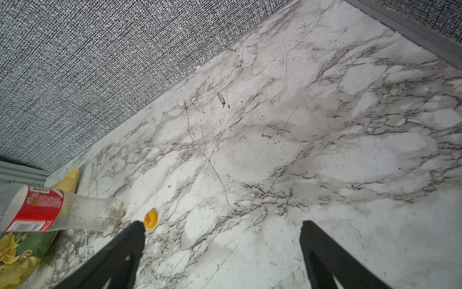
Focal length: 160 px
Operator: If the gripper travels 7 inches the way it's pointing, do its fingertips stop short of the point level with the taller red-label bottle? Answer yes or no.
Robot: No.
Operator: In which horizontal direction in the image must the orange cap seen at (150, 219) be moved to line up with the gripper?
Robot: Right.
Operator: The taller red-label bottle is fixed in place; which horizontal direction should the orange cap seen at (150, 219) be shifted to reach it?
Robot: Left.
